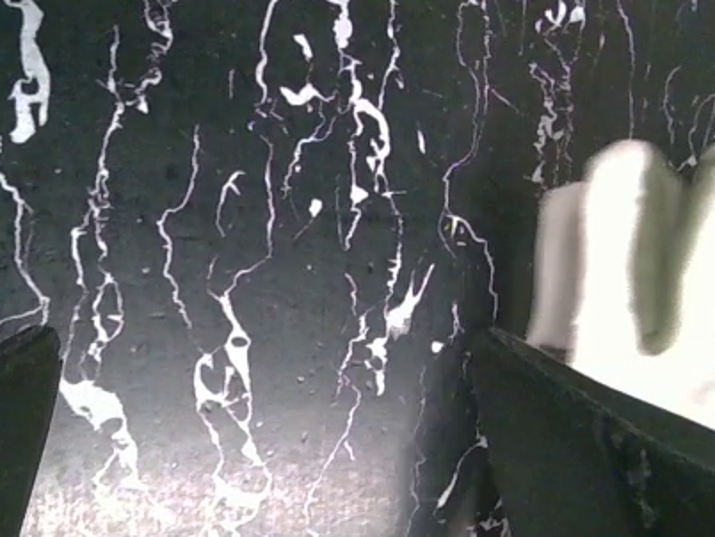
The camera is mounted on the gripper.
Give the depth of point (x=184, y=169) relative to the camera. (in millimeters) Format: JSON
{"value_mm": 273}
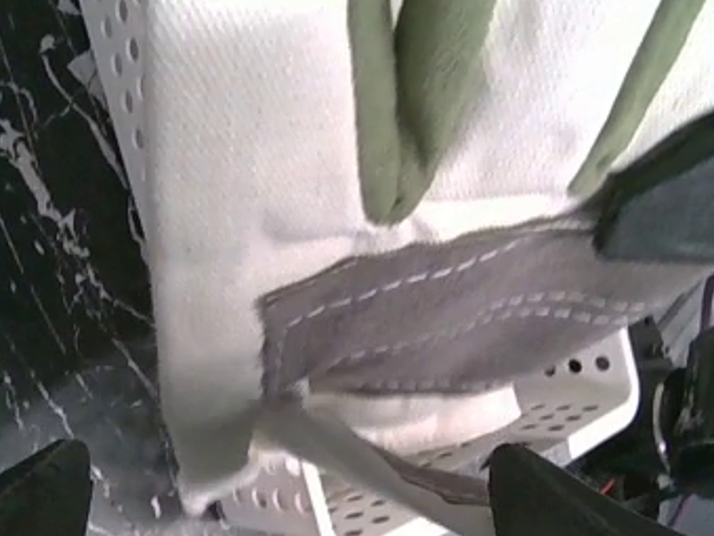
Give the depth of point (x=269, y=253) relative to the camera. (in millimeters) Format: JSON
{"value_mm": 118}
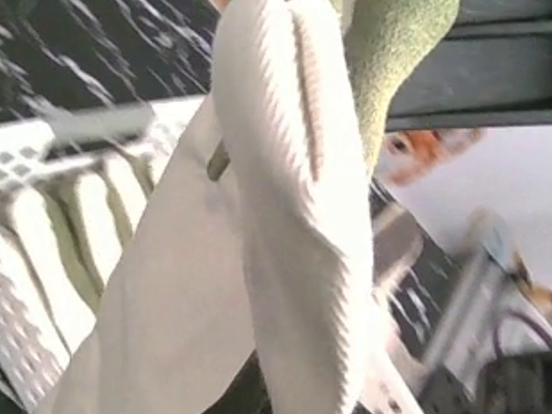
Give the depth of point (x=504, y=245) relative to the camera. (in millimeters) Format: JSON
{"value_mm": 768}
